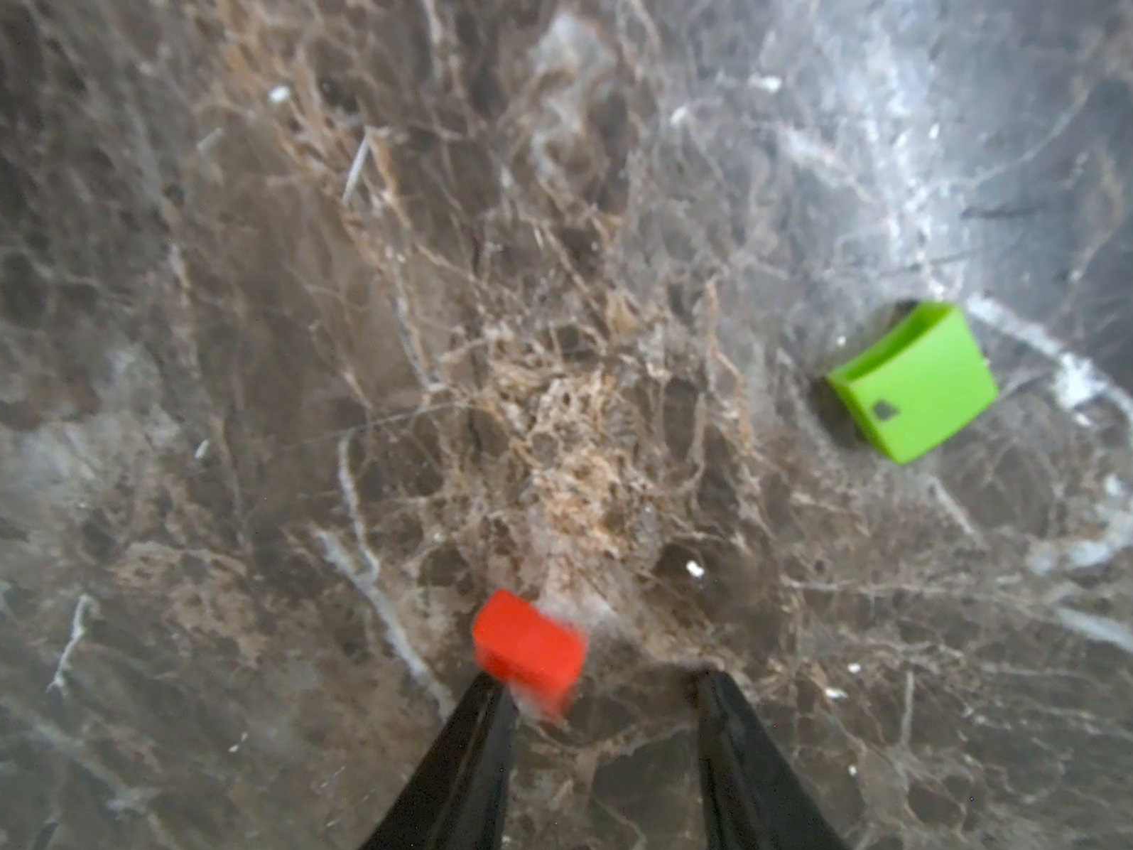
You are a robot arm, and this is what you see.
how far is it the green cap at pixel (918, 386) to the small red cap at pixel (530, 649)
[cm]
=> 7.6
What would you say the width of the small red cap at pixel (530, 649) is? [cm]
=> 1.4
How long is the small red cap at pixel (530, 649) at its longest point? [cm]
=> 2.1
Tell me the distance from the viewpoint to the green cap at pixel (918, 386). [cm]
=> 7.2
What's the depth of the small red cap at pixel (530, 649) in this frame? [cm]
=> 8.7
